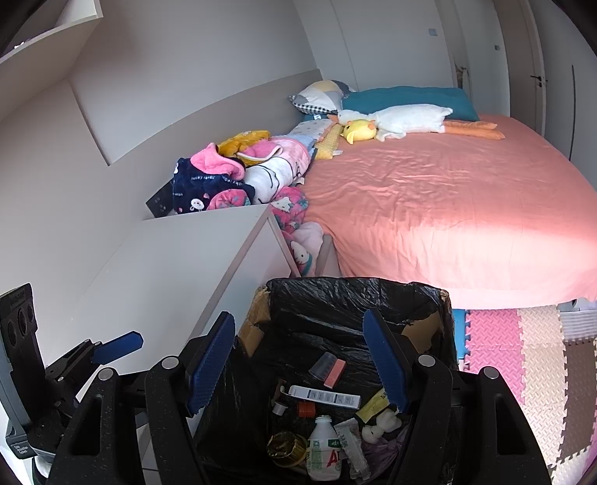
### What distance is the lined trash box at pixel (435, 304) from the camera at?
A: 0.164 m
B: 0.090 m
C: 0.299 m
C

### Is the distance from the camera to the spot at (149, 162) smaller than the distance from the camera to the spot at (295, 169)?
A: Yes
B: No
A

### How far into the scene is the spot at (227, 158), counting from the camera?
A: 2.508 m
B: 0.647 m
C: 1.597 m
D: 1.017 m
B

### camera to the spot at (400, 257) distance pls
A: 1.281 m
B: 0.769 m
B

